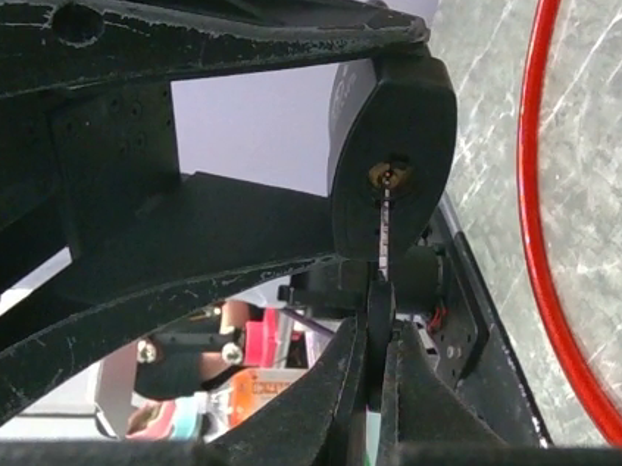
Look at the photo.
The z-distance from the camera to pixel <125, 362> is 110.0 cm.
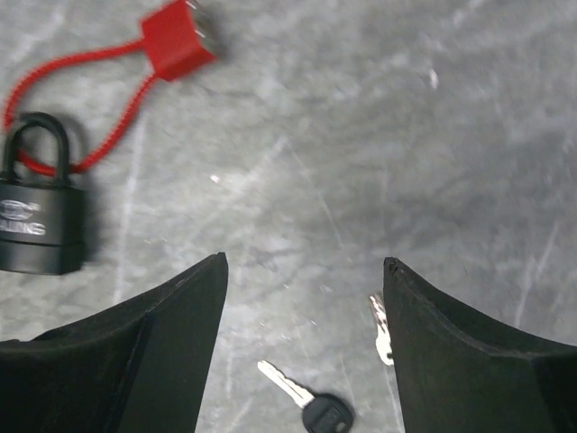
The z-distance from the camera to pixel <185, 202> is 23.1 cm.
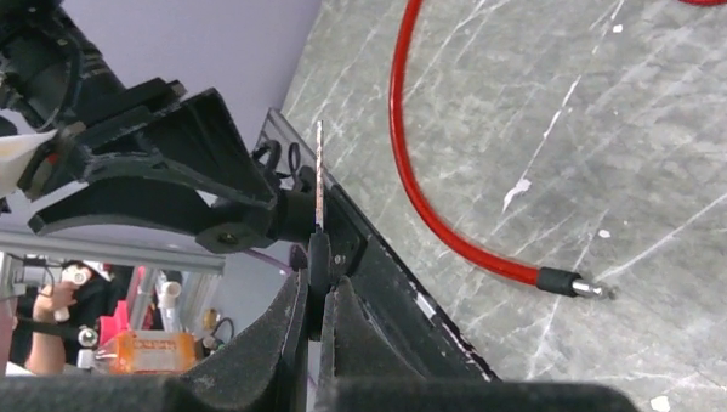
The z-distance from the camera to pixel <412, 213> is 52.5 cm.
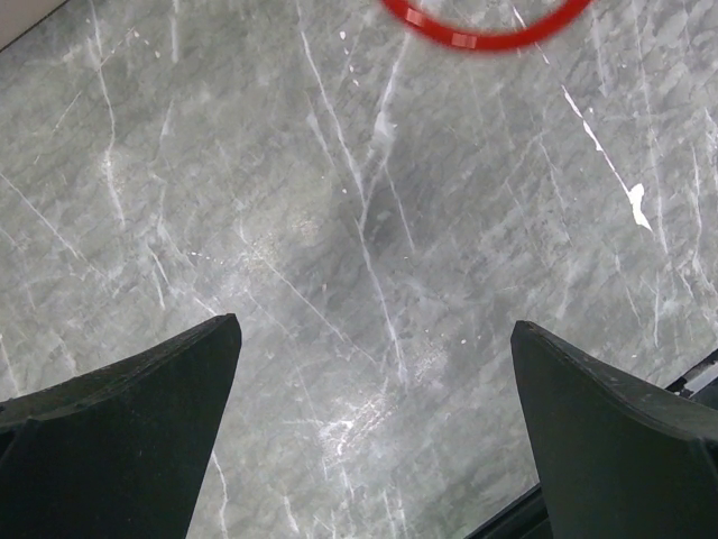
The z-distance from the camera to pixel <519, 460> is 33.1 cm.
